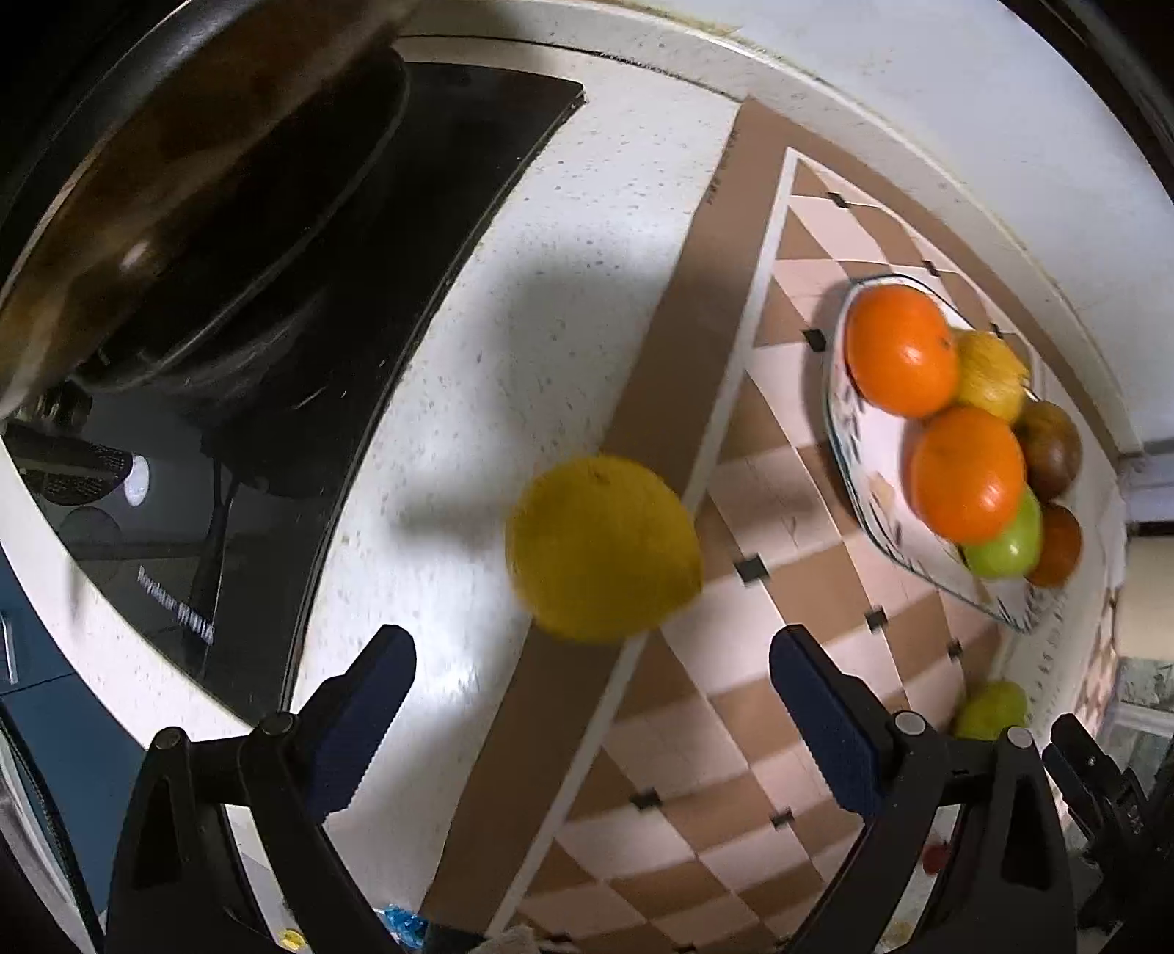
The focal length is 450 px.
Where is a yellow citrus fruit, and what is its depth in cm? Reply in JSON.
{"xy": [601, 544], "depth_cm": 12.3}
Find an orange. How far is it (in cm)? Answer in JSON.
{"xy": [899, 343], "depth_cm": 14.5}
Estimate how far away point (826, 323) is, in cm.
20.0
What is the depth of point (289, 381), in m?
0.167
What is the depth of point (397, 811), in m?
0.164
